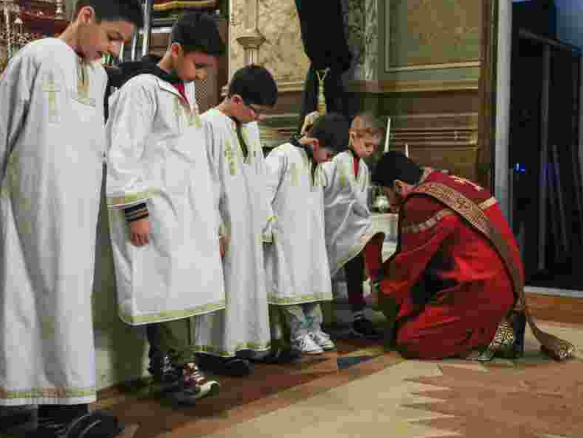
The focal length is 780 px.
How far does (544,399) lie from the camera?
9.25 ft

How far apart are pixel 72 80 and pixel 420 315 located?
77.5 inches

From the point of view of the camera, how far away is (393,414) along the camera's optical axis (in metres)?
2.63

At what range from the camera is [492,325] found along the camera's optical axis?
137 inches

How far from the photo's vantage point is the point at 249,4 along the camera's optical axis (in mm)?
6037

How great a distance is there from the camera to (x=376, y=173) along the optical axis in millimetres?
3798

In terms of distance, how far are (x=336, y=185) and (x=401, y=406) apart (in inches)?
56.0

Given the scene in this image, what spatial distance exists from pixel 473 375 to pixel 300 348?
2.56 ft

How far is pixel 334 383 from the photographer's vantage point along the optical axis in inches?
121

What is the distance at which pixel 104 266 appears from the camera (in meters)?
2.84

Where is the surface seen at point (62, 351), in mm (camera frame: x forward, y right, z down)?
(2212, -649, 376)

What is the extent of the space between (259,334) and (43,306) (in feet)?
3.48

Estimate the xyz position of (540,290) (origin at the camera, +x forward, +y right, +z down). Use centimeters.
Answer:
(555, 179, 51)

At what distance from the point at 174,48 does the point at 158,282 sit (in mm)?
806

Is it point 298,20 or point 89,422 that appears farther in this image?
point 298,20

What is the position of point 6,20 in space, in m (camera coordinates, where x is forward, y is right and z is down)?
(3.41, -1.25, -0.87)

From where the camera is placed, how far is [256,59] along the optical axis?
19.9 feet

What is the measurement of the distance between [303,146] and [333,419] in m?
1.38

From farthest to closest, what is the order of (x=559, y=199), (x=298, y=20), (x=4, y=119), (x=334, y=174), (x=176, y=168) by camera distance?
(x=559, y=199) → (x=298, y=20) → (x=334, y=174) → (x=176, y=168) → (x=4, y=119)

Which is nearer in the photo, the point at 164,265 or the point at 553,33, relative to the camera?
the point at 164,265

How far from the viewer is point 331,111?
5476mm

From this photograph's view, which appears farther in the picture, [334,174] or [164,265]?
[334,174]

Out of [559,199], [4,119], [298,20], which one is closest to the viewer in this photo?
[4,119]
